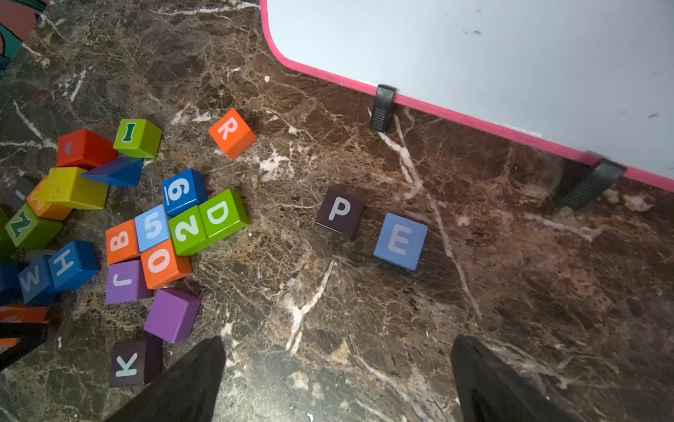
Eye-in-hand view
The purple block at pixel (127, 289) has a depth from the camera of 19 centimetres.
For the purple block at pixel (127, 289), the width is 3 centimetres.
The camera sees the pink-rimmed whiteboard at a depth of 13 centimetres.
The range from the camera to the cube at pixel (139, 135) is 22 centimetres.
